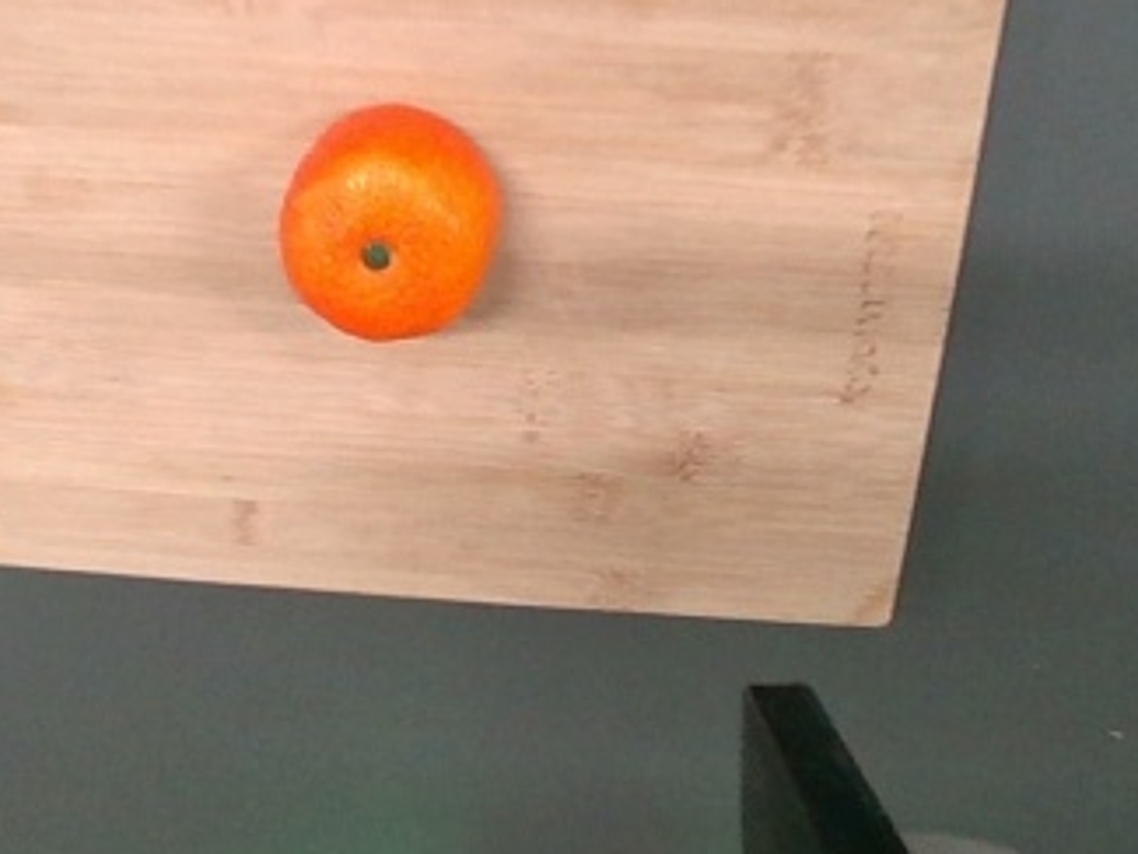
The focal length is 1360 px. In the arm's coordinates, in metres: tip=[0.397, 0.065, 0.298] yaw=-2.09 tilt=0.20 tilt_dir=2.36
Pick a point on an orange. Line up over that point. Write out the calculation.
Orange: at (393, 211)
Spot straight below the gripper: (444, 248)
Gap right in the picture ≈ -0.015 m
Gap up in the picture ≈ 0.011 m
Picture right, in the arm's axes = (cos(yaw), sin(yaw)) = (cos(-2.09), sin(-2.09)) = (-0.496, -0.868)
Picture up, in the arm's axes = (-sin(yaw), cos(yaw)) = (0.868, -0.496)
Move = gap right × picture right + gap up × picture up = -0.015 × (-0.496, -0.868) + 0.011 × (0.868, -0.496) = (0.017, 0.008) m
Goal = tip + move = (0.397, 0.065) + (0.017, 0.008) = (0.414, 0.073) m
Distance to move = √(0.017² + 0.008²) = 0.019 m
Already lined up (within 0.02 m)? 0.019 < 0.02, so yes
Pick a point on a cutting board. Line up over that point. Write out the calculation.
Cutting board: at (674, 414)
Spot straight below the gripper: (444, 248)
Gap right in the picture ≈ 0.075 m
Gap up in the picture ≈ -0.076 m
Picture right, in the arm's axes = (cos(yaw), sin(yaw)) = (cos(-2.09), sin(-2.09)) = (-0.496, -0.868)
Picture up, in the arm's axes = (-sin(yaw), cos(yaw)) = (0.868, -0.496)
Move = gap right × picture right + gap up × picture up = 0.075 × (-0.496, -0.868) + (-0.076) × (0.868, -0.496) = (-0.103, -0.027) m
Goal = tip + move = (0.397, 0.065) + (-0.103, -0.027) = (0.294, 0.038) m
Distance to move = √((-0.103)² + (-0.027)²) = 0.106 m
Already lined up (within 0.02 m)? 0.106 ≥ 0.02, so no
